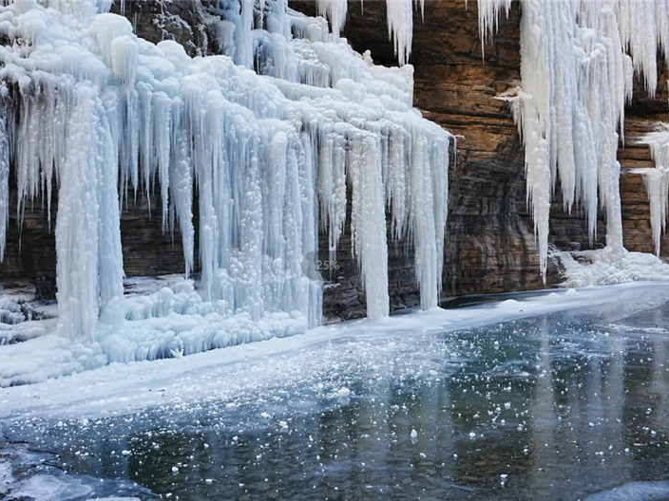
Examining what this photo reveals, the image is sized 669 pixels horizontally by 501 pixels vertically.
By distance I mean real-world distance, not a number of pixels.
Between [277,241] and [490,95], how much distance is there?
29.8 feet

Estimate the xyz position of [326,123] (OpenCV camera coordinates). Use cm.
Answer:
(-15, -234, 1137)

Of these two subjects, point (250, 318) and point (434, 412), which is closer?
point (434, 412)

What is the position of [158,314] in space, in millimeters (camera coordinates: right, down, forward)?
(-2538, 923, 8860)

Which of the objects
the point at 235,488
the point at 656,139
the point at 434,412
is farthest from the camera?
the point at 656,139

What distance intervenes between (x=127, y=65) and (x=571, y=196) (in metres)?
13.8

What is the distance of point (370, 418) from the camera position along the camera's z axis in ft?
18.4

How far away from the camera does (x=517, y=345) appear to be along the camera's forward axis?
31.2ft

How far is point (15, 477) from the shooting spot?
167 inches

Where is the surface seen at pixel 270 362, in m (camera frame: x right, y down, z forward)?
(-0.85, 1.49, 8.14)

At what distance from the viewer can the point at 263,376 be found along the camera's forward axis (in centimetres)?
735

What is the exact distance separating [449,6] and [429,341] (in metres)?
9.62

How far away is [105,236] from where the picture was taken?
7899 mm

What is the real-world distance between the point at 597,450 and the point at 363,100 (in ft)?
31.8

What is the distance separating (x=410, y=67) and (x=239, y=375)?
9.53m

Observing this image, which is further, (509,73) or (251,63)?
(509,73)

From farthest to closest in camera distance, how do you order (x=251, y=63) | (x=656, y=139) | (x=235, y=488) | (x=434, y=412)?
(x=656, y=139)
(x=251, y=63)
(x=434, y=412)
(x=235, y=488)

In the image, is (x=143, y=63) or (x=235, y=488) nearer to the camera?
(x=235, y=488)

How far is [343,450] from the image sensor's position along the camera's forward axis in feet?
15.7

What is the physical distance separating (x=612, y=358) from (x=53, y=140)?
25.4 feet

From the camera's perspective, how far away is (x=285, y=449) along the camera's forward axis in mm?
4817

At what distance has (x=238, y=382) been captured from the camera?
276 inches

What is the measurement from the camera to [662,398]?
6112mm
